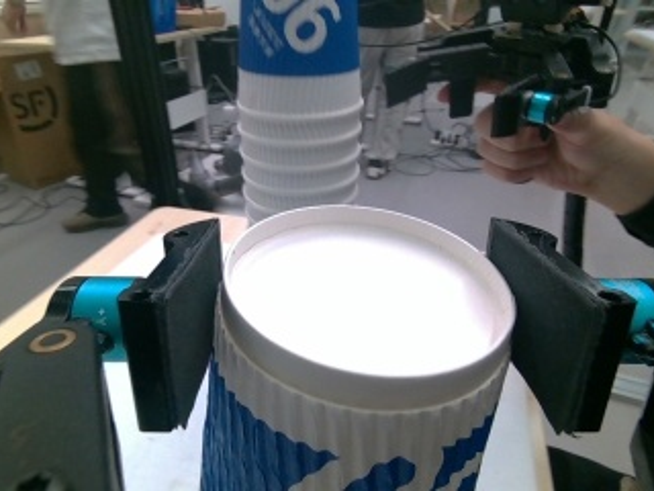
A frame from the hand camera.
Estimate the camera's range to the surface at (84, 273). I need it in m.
~0.584 metres

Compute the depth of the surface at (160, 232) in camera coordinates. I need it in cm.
~68.5 centimetres

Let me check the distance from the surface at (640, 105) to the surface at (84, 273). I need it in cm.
~342.8 centimetres

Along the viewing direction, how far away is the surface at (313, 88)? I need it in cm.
~24.6 centimetres

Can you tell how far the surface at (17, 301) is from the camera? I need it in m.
~1.506 metres

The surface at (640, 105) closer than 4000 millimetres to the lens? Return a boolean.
True

